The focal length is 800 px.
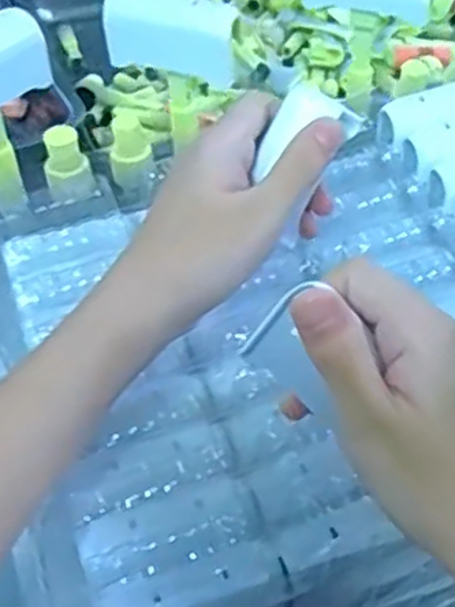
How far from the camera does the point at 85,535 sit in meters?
0.330

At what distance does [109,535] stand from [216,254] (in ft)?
0.404

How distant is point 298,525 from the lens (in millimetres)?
338

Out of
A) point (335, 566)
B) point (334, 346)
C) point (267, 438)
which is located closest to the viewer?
point (334, 346)

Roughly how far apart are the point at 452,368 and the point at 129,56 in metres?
0.263

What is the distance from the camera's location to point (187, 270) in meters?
0.341

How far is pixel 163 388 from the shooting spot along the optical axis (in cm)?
38.0

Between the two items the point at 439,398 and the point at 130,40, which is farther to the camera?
the point at 130,40

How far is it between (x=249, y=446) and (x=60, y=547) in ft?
0.293

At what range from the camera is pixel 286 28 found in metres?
0.902

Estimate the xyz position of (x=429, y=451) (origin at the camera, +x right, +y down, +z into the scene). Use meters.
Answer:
(0.070, 0.051, 0.271)

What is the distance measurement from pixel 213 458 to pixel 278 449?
29 millimetres

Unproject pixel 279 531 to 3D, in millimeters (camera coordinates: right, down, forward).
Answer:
(22, 96, 339)

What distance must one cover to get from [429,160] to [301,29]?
20.04 inches

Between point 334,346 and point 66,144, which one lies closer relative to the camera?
point 334,346

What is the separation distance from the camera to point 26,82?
40.6cm

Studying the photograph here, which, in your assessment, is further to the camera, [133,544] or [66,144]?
[66,144]

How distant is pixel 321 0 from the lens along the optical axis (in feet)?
1.512

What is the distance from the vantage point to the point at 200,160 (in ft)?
1.148

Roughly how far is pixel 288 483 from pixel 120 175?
220 millimetres

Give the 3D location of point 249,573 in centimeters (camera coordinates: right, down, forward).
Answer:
(0.9, 10.9, 32.6)

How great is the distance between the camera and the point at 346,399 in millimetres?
272

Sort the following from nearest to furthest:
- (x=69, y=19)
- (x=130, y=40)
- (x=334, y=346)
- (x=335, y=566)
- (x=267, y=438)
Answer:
1. (x=334, y=346)
2. (x=335, y=566)
3. (x=267, y=438)
4. (x=130, y=40)
5. (x=69, y=19)
